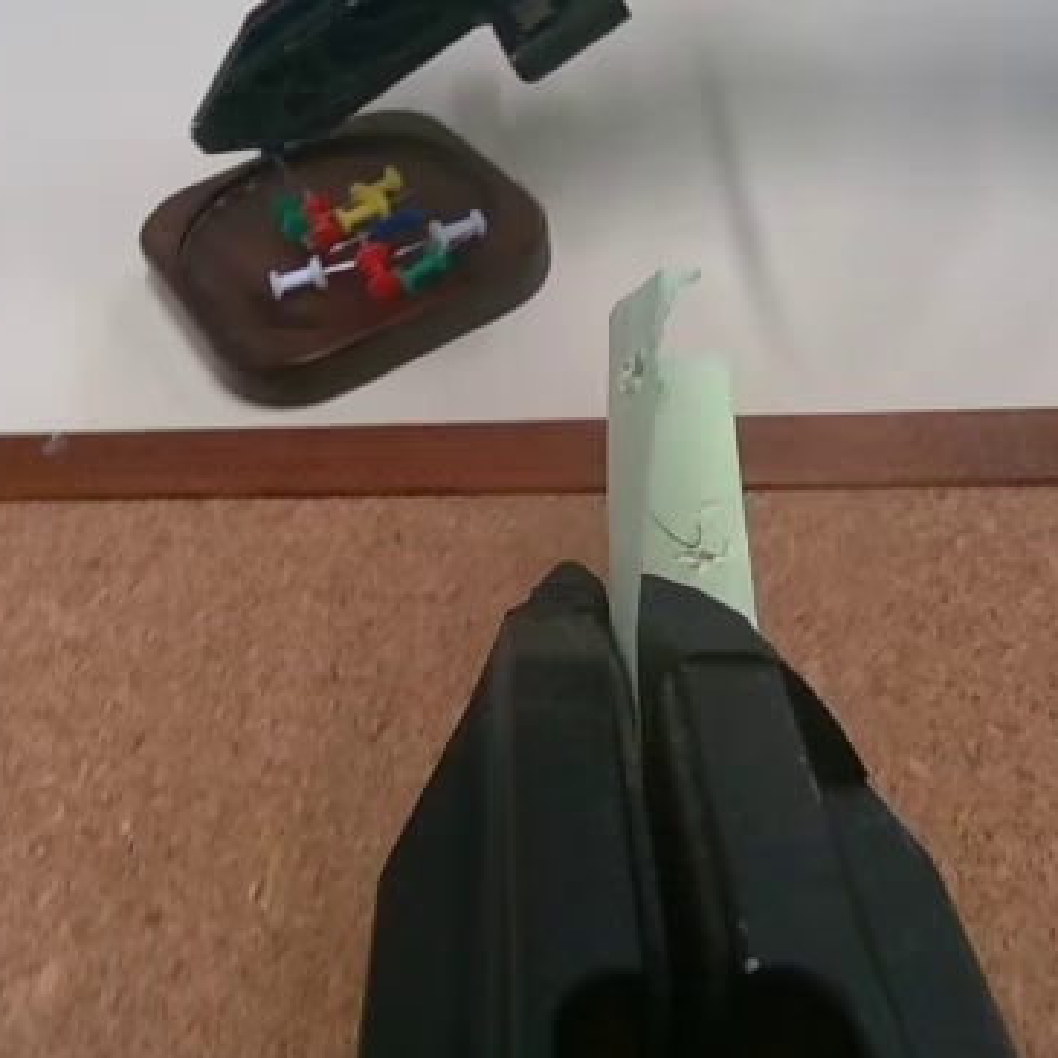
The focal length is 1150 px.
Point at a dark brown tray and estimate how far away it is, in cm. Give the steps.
Pixel: (305, 349)
Endpoints: (194, 326), (504, 174)
Size in the image = sqrt((504 - 194)**2 + (326 - 174)**2) = 345 px
True size ~ 8.4 cm
Depth = focal length * true size / size in the image = 1150 * 8.4 / 345 = 28.0 cm
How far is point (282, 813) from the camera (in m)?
0.182
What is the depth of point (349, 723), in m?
0.192
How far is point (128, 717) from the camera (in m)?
0.199
